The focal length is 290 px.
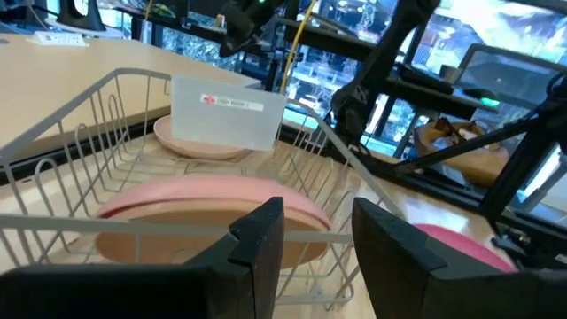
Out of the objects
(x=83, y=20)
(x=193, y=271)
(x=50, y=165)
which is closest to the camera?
(x=193, y=271)

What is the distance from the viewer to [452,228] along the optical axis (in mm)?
541

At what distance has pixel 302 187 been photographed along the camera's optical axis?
0.532 meters

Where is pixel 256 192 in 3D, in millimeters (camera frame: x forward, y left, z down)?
(185, 19, 20)

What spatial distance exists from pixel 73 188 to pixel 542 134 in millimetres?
792

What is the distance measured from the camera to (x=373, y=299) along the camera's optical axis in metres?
0.085

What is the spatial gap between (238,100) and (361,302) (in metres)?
0.339

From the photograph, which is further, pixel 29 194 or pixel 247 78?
pixel 247 78

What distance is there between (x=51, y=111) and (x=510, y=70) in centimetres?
155.5

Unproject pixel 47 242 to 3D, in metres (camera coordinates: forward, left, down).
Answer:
(0.303, 0.255, 0.086)

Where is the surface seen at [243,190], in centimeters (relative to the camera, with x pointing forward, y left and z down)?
(18.3, 2.7, 1.8)

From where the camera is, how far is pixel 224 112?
471 millimetres

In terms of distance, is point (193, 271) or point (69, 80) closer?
point (193, 271)

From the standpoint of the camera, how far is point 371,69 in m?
0.617

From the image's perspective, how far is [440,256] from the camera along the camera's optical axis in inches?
2.46

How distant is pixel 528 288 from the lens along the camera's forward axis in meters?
0.036

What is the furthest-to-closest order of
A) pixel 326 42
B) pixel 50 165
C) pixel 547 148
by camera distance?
pixel 326 42
pixel 547 148
pixel 50 165

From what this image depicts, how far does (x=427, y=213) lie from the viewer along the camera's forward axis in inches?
22.48

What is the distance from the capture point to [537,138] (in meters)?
0.542

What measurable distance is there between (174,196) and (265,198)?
55 mm

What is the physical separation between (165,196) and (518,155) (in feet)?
2.204

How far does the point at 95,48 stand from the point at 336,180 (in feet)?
3.637

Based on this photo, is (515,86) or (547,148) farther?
(515,86)
